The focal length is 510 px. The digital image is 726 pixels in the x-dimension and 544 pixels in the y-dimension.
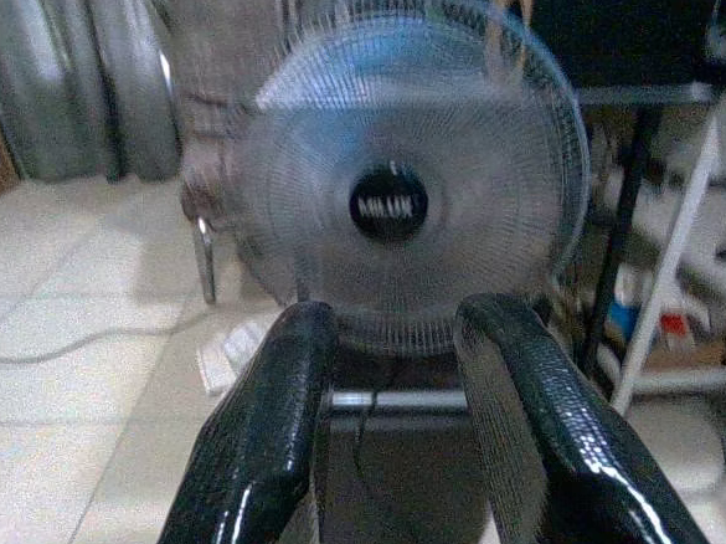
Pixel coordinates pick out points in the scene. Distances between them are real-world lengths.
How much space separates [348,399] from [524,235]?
0.322 metres

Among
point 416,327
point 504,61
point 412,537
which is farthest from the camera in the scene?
point 412,537

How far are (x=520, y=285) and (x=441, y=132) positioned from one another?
22.0 centimetres

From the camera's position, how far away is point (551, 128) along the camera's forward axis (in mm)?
590

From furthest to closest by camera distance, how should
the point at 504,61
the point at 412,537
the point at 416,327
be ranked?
the point at 412,537, the point at 416,327, the point at 504,61

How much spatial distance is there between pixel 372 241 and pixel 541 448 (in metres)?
0.557

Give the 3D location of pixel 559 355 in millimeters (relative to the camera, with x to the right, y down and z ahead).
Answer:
(28, 12, 72)

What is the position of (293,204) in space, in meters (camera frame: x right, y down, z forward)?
(-0.087, -0.084, 0.631)

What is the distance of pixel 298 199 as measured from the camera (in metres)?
0.627

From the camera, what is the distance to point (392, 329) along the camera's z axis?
2.319 feet

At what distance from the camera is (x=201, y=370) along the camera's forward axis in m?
1.232

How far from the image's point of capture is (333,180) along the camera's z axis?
607mm

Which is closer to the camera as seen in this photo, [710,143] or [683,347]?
[710,143]

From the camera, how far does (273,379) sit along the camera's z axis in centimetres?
6.9

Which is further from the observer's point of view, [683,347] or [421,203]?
[683,347]

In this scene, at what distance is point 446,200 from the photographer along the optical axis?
60.2cm

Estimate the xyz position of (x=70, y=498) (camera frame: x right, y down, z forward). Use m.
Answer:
(-0.551, 0.426, 0.946)

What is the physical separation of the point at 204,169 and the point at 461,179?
0.899 meters

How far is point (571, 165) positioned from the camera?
23.47 inches

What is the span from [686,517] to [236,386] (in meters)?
0.056

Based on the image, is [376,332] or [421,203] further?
[376,332]

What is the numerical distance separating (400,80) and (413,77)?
0.057 ft

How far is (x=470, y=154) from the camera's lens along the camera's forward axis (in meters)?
0.597
